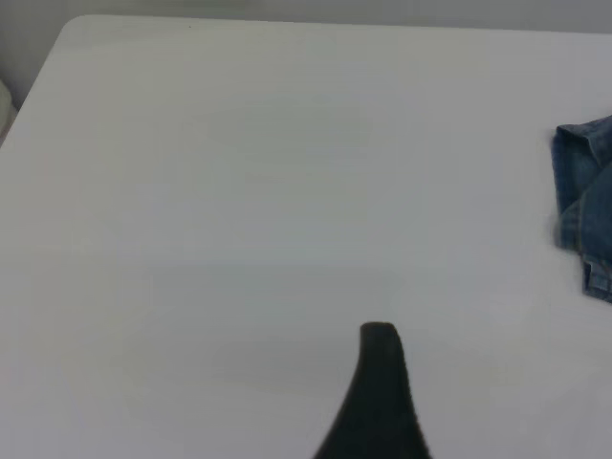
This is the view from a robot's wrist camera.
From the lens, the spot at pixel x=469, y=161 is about 57.2 centimeters away.
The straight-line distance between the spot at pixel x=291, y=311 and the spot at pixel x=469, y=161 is 23.9 centimeters.
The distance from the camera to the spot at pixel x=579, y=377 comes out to 44.0 centimeters.
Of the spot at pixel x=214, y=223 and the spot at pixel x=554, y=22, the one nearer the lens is the spot at pixel x=214, y=223.
